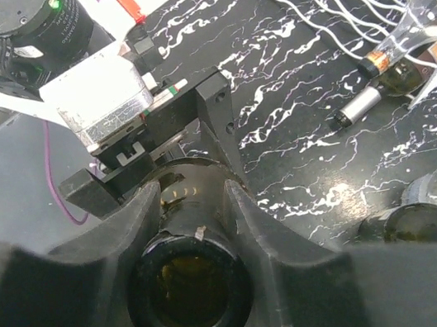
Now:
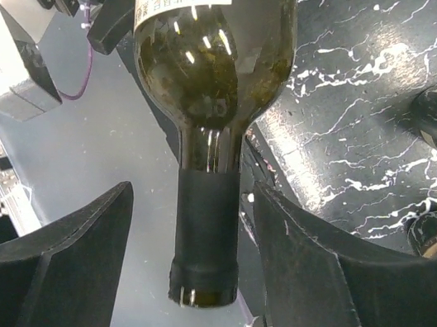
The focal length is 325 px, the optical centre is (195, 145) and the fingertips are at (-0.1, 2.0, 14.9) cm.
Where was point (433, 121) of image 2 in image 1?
[376, 238]
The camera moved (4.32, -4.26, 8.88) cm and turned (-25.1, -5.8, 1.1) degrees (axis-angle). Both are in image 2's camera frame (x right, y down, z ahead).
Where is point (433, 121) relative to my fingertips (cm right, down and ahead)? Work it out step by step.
In image 1: (376, 238)
Lens distortion: small
Without the rotation = (376, 238) rotated by (25.1, 5.8, -1.1) degrees = (417, 90)
Parallax in y = 90 - 121 = -31 px
Pixels from centre = 90 - 145 = -55 px
Depth = (focal length * move down - pixels from centre * move ahead) / parallax = (325 * (-4.26) - (-55) * 8.88) / (-31) = (-1384.5 - (-488.4)) / (-31) = -896.1 / (-31) = 28.9 cm
Right of the camera ~ 21.5 cm
Down from the camera ~ -2.1 cm
Offset = (right, down, depth) - fingertips = (21.5, -2.1, 28.9) - (-0.1, 2.0, 14.9) = (21.6, -4.1, 14.0) cm
Between the fingers? no
